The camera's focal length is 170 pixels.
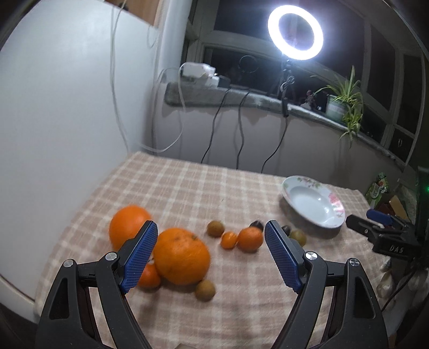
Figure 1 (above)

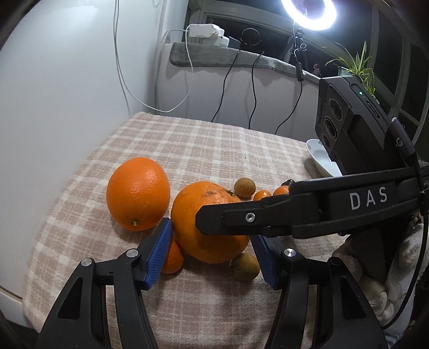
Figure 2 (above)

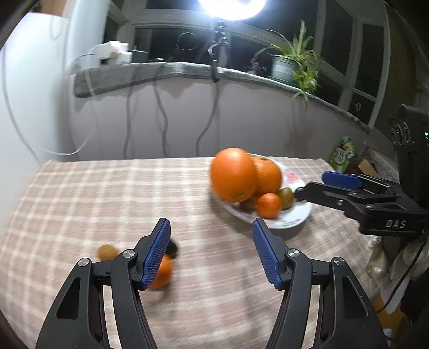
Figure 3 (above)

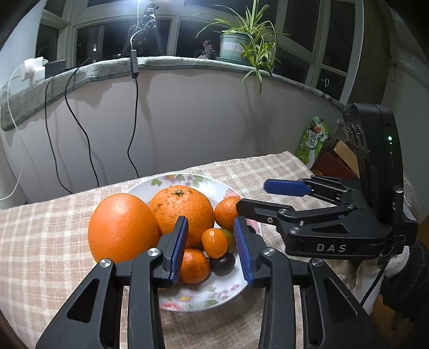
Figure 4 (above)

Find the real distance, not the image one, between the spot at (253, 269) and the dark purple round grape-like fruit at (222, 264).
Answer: roughly 8.5 cm
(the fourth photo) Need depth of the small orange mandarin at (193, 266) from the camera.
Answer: roughly 13.4 cm
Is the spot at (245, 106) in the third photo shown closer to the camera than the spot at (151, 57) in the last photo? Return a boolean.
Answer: false
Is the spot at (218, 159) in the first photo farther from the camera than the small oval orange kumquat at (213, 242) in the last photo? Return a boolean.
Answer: true
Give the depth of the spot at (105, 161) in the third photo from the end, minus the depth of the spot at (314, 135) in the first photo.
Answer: -32.1 cm
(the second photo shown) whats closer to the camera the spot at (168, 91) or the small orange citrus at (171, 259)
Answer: the small orange citrus at (171, 259)
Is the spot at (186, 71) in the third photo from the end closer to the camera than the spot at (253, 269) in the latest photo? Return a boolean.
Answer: false
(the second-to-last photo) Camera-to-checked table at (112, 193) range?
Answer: roughly 23.0 cm
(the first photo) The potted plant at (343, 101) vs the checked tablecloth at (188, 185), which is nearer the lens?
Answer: the checked tablecloth
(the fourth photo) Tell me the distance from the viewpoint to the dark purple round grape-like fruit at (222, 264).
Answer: roughly 14.3 cm
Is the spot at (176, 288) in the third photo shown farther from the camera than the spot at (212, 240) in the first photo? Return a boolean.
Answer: false
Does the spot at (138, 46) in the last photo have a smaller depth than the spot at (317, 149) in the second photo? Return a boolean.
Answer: false
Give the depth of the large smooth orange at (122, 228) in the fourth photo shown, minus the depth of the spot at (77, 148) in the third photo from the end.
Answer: -9.0 cm
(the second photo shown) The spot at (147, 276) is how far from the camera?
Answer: roughly 6.4 cm
